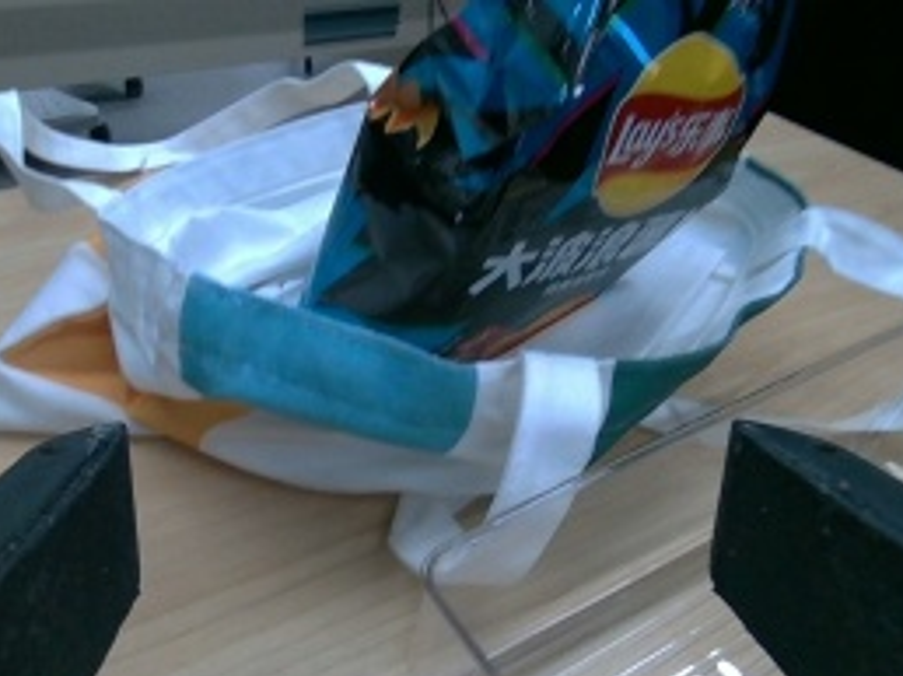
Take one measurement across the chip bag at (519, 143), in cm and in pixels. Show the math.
Actual span ≈ 12.0 cm
Opposite edges: (377, 94), (697, 206)
Apparent span = √((697 − 377)² + (206 − 94)²) = 339 px
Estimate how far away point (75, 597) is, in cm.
8.0
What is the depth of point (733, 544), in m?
0.09
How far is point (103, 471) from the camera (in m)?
0.09
